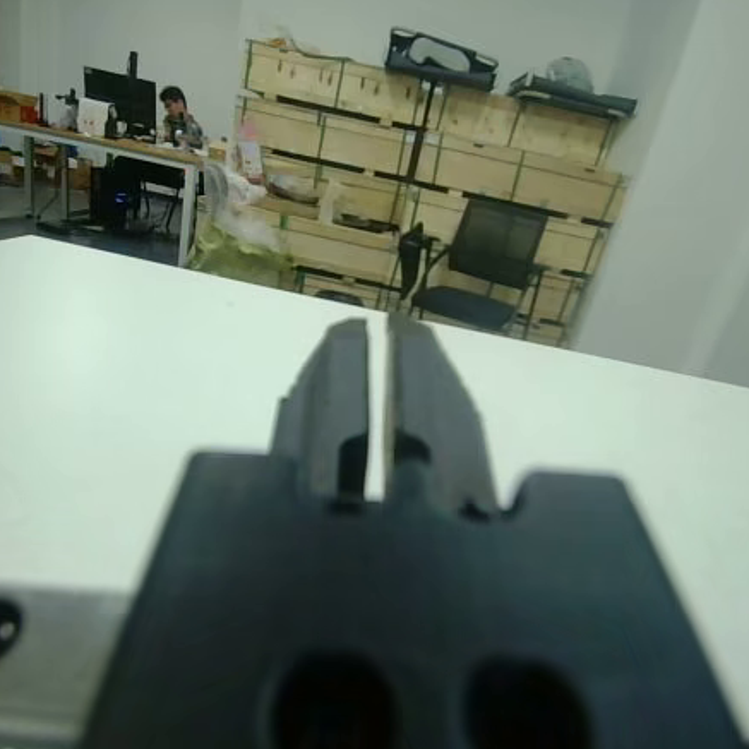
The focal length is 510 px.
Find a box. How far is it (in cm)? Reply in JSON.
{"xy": [4, 105], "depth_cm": 321.2}
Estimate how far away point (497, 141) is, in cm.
294.5
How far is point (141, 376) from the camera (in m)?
0.37
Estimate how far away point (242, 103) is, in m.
3.02
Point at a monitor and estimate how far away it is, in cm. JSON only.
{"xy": [134, 93], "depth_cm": 332.3}
